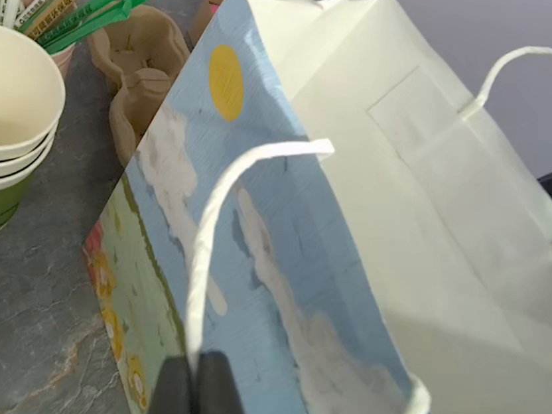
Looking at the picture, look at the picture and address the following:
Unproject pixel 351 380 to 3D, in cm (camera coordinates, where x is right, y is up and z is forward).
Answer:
(2.3, -5.2, 16.7)

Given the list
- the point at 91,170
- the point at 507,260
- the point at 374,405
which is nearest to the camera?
the point at 374,405

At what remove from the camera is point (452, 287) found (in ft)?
0.86

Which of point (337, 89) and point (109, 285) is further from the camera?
point (109, 285)

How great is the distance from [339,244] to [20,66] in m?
0.23

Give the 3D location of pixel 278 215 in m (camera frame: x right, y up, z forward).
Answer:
(0.000, -0.002, 0.174)

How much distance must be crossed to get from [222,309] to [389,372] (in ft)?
0.27

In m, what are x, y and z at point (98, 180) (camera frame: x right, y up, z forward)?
(-0.165, 0.023, 0.396)

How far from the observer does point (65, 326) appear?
1.094 feet

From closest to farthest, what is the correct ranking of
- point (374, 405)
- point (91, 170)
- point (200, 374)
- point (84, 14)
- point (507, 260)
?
point (200, 374) → point (374, 405) → point (507, 260) → point (84, 14) → point (91, 170)

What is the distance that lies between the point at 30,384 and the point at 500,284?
0.961ft

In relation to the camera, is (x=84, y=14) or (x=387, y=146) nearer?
(x=387, y=146)

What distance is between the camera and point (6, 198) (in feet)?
0.89

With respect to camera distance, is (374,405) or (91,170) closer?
(374,405)

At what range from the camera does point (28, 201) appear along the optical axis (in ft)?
1.15

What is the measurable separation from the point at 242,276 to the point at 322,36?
126 mm

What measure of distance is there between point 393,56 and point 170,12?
0.40m

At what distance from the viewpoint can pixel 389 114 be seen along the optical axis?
256 millimetres

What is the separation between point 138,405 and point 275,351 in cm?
17.6

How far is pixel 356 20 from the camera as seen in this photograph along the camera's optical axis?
244mm

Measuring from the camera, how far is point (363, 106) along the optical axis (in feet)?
0.86

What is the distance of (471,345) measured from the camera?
0.860 feet

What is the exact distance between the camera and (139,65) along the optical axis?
469mm
